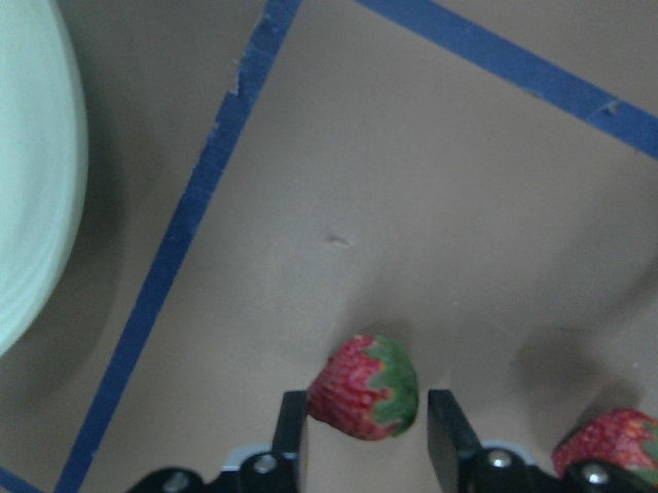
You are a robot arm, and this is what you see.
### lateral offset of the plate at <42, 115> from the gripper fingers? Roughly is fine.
Left by 10 cm.

